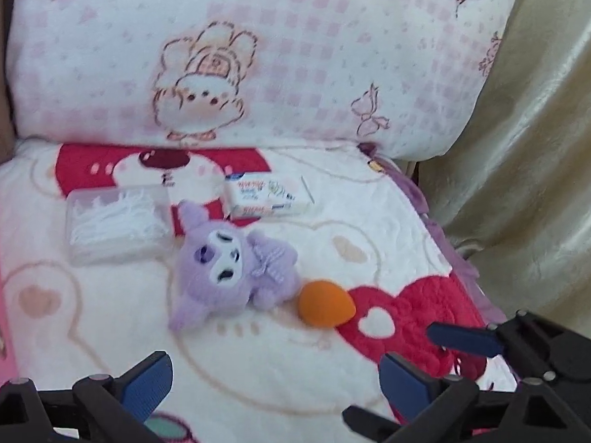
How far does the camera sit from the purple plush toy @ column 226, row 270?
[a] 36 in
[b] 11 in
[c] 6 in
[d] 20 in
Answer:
b
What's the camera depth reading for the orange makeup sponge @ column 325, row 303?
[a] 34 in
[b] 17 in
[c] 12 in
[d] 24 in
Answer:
c
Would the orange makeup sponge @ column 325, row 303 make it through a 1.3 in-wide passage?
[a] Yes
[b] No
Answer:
b
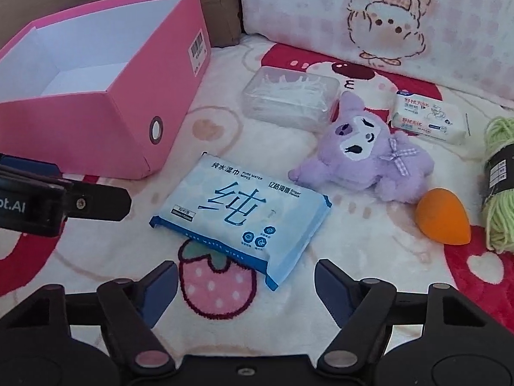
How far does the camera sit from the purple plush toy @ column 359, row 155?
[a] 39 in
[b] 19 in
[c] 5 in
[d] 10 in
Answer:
d
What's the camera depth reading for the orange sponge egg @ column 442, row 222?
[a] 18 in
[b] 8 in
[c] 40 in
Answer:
b
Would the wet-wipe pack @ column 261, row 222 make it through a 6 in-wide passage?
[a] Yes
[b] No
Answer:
a
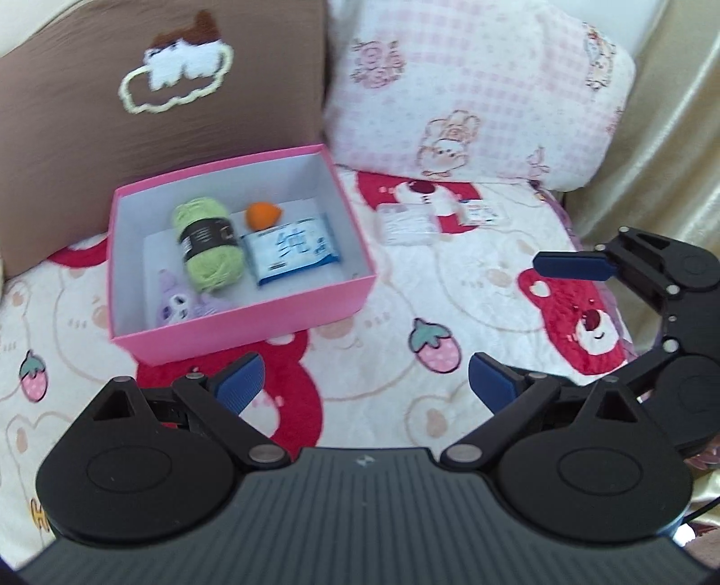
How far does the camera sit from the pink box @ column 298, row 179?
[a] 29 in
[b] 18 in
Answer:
b
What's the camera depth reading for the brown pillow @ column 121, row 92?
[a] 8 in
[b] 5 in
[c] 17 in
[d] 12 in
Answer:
d
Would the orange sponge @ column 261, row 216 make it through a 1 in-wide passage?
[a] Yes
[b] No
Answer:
b
